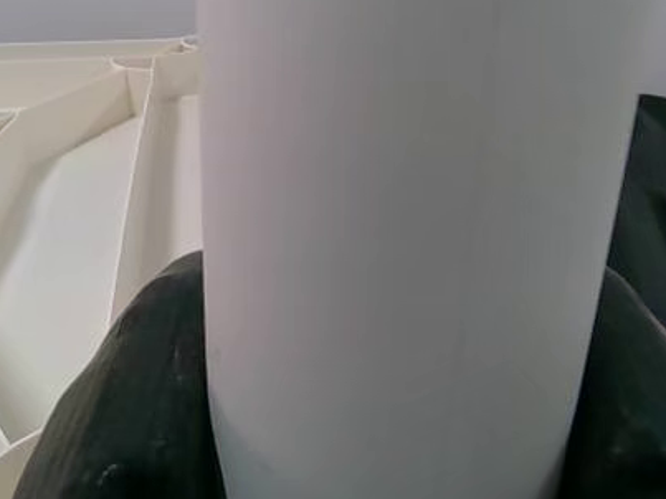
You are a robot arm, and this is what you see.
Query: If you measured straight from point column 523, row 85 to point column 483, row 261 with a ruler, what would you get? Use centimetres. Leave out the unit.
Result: 1.4
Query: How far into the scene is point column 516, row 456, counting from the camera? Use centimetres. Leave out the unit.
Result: 6.0
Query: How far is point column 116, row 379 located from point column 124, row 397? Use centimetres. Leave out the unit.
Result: 0.3
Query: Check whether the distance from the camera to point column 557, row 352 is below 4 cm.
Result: no
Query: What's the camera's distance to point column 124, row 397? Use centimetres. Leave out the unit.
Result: 6.0
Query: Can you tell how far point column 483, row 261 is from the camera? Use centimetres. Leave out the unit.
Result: 5.3
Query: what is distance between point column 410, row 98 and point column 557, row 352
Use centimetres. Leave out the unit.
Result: 2.5
